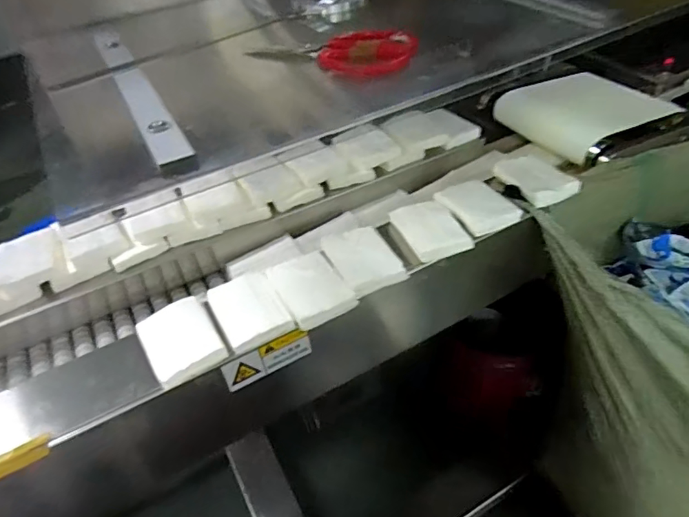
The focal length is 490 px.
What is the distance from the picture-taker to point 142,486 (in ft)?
3.21

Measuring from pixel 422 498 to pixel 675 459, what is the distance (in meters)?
0.65

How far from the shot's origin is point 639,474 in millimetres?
874

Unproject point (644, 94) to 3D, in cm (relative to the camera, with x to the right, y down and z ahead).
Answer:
(53.4, -29.3, 87.9)

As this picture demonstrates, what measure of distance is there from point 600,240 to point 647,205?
0.315 feet

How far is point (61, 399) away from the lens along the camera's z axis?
1.743 feet

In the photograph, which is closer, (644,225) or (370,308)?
(644,225)

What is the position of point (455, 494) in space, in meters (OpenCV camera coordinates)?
(0.284, 0.601, 1.262)

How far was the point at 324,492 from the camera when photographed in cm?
127.4

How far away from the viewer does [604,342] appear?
0.73 metres

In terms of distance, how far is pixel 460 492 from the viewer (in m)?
1.26

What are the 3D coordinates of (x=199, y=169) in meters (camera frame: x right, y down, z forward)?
(-0.116, -0.071, 0.394)

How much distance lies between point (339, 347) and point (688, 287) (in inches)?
34.02

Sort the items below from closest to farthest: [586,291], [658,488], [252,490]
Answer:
[586,291] → [658,488] → [252,490]

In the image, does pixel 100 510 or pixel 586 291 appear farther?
pixel 100 510

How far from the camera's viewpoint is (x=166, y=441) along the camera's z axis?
3.354ft

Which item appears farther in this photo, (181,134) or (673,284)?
(673,284)

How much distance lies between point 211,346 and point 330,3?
0.45 metres

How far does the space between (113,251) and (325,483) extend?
2.962 feet

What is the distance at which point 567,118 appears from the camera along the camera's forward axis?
0.87 meters

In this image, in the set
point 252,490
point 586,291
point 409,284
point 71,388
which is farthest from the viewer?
point 409,284

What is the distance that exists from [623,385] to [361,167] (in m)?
0.53

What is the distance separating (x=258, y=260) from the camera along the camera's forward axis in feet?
2.35
